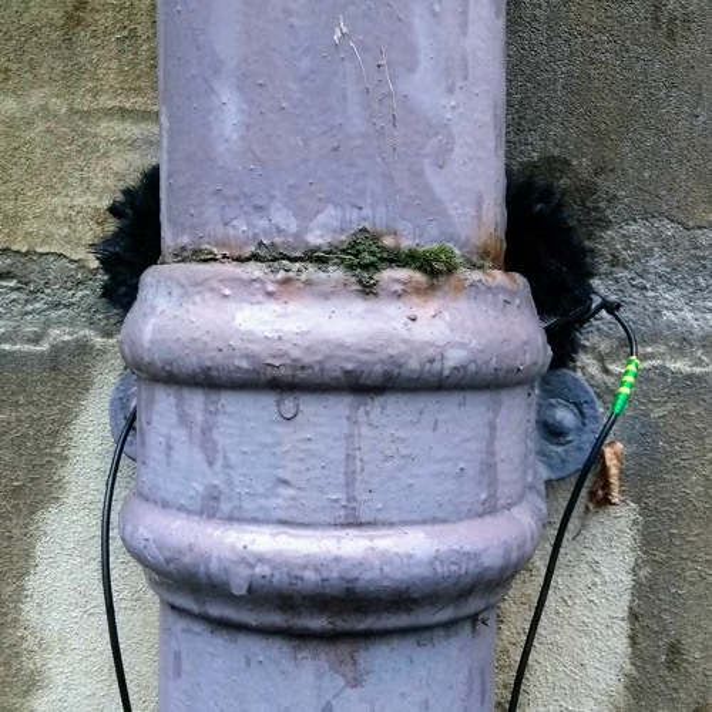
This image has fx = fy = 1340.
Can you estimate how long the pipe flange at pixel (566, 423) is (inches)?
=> 1.4in
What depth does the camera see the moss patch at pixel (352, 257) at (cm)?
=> 34.3cm
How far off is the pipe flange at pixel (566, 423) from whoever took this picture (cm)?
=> 41.8cm
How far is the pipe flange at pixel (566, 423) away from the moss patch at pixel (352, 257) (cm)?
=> 11.0cm
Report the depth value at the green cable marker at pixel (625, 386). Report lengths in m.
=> 0.403m
